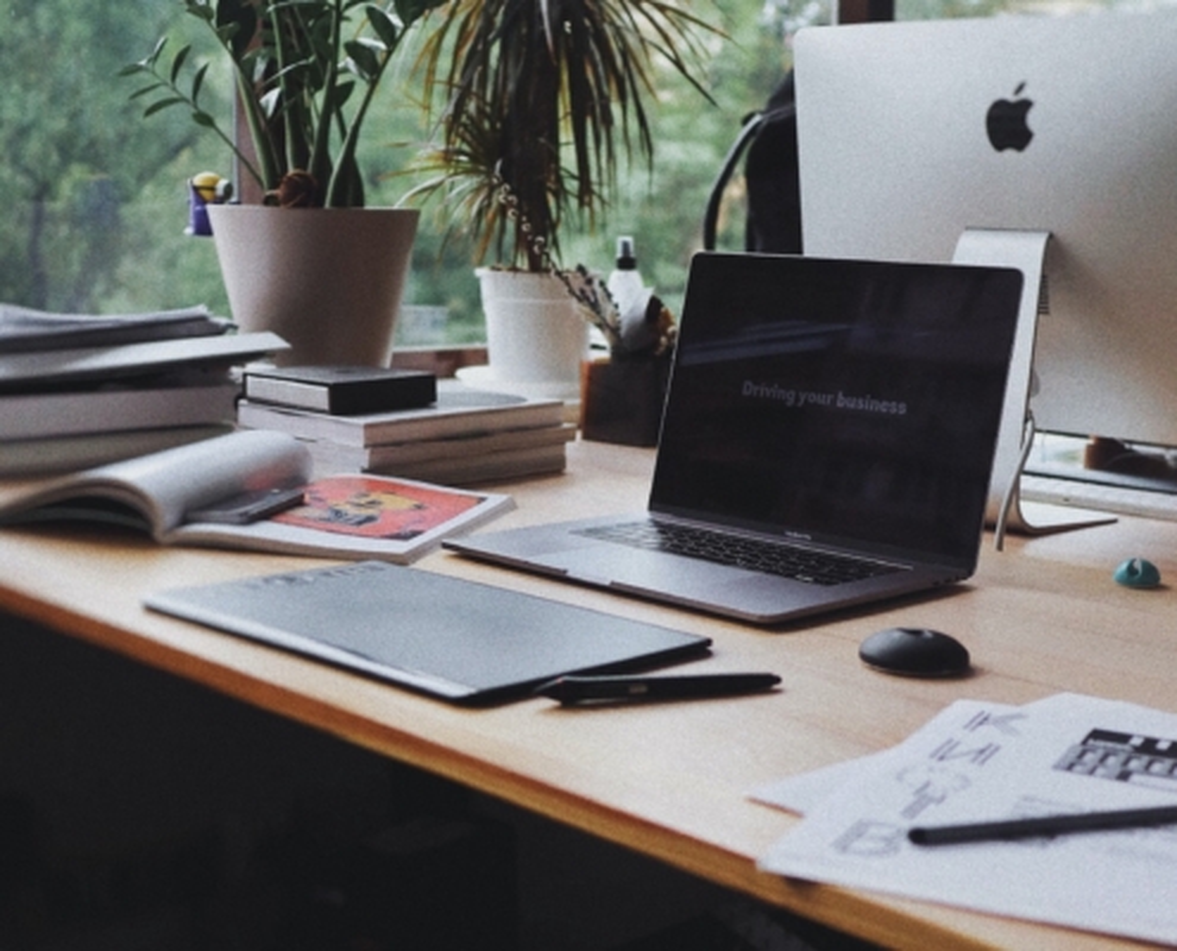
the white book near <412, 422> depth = 2.03 meters.
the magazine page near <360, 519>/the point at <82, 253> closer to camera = The magazine page near <360, 519>.
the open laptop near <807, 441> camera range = 1.84 meters.
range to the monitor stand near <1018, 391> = 1.96 meters.
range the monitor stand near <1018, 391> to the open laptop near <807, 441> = 0.22 meters.
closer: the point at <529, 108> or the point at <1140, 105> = The point at <1140, 105>.
